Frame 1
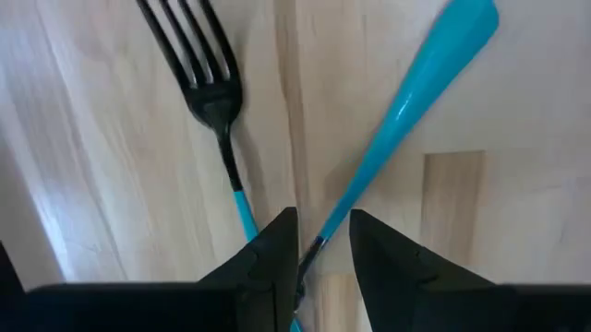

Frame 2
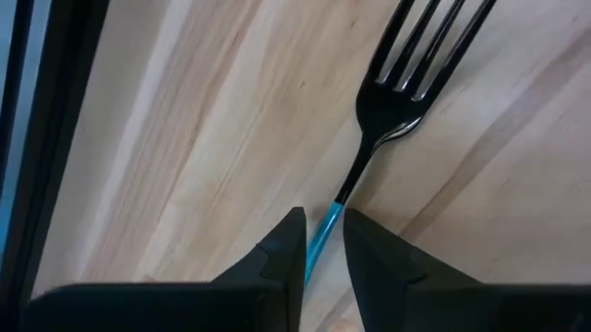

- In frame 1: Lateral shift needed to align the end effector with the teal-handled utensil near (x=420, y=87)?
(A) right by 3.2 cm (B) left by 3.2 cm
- A
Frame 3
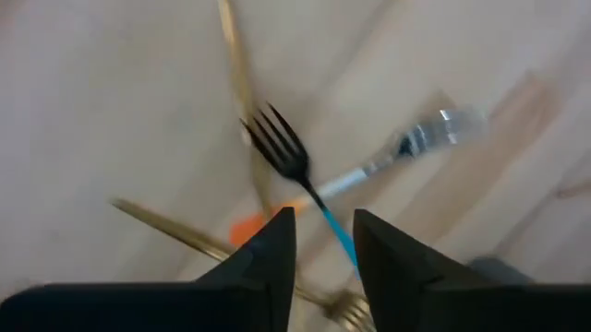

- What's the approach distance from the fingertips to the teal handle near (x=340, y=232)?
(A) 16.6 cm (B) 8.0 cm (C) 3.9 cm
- B
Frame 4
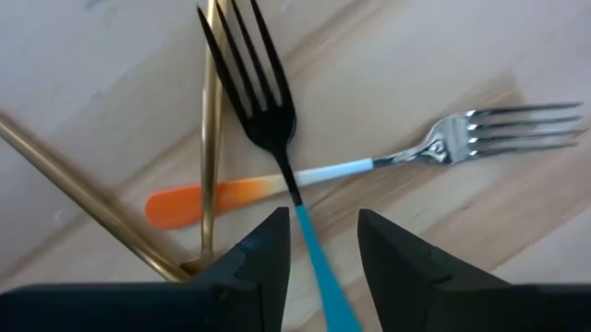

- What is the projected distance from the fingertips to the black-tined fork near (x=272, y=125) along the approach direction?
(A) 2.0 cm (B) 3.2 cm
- A
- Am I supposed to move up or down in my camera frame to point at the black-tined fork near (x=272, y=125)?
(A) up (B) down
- A
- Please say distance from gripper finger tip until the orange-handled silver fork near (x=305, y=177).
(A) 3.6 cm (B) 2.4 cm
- B
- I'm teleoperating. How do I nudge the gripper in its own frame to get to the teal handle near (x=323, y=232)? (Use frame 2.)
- Left by 0.1 cm, down by 0.5 cm and forward by 0.0 cm.
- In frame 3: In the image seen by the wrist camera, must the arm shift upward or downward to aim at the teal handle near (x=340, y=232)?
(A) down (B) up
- A
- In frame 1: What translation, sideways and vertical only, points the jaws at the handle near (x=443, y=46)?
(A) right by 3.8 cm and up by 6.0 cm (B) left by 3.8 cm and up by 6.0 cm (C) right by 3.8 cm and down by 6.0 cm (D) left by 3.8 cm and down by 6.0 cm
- A
